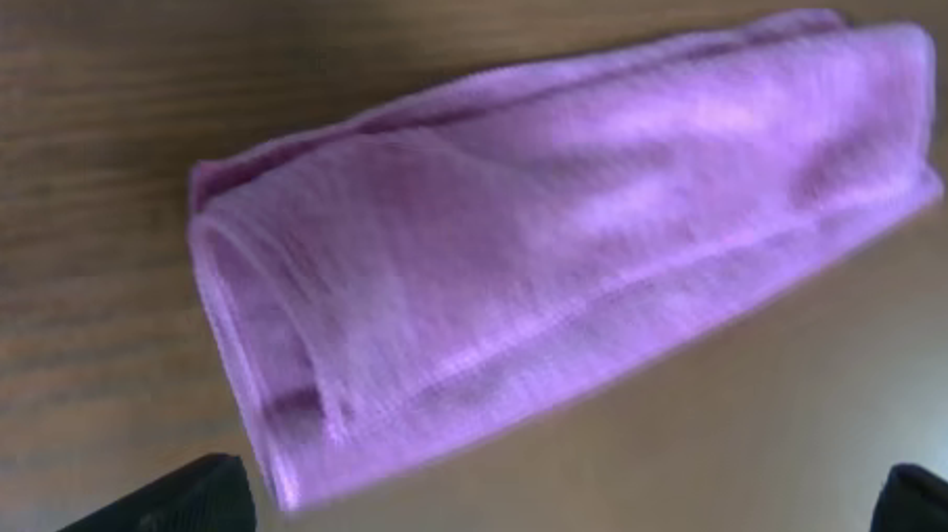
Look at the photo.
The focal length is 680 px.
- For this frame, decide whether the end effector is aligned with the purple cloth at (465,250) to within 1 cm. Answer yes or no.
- No.
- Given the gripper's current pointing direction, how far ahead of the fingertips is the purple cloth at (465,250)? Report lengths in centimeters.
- Close to 11.1 cm.
